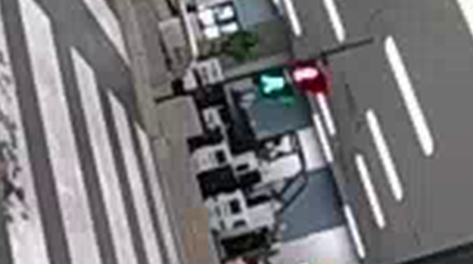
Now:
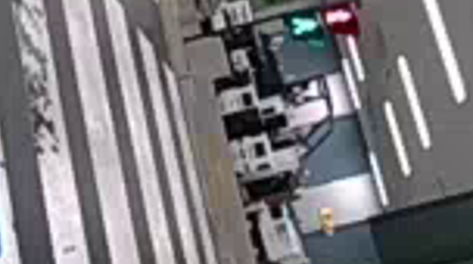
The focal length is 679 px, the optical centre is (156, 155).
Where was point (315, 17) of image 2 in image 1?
[284, 75]
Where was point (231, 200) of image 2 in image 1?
[208, 259]
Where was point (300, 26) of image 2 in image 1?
[269, 84]
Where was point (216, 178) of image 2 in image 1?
[192, 238]
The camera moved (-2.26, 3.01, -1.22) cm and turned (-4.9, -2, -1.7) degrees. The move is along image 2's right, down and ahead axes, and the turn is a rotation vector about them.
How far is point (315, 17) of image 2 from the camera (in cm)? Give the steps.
Same point in image 1: (284, 75)
Lens distortion: small
With the camera's turn undone = (284, 75) rotated by (4.9, 2, 1.7) degrees = (314, 19)
Shift in y = 19 - 17 = 2 px, too small to triangulate
Depth ~ 701.2 cm
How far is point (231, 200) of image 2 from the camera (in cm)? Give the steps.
Same point in image 1: (208, 259)
Lens distortion: small
With the camera's turn undone = (208, 259) rotated by (4.9, 2, 1.7) degrees = (229, 202)
Shift in x = 229 - 231 = -2 px, too small to triangulate
Depth ~ 758.4 cm
